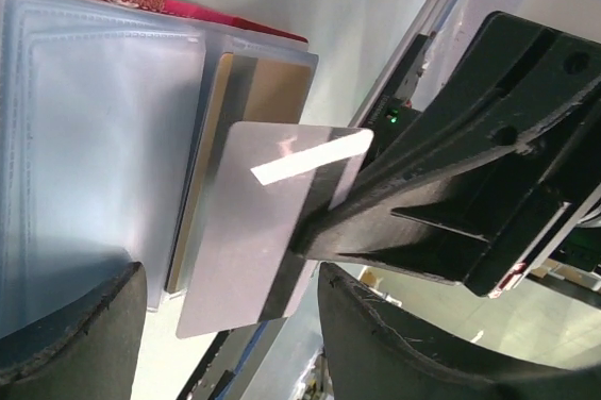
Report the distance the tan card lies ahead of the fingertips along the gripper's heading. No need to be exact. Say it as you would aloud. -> five centimetres
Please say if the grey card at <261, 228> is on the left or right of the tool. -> right
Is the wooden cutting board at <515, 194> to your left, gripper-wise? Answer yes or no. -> wooden cutting board not found
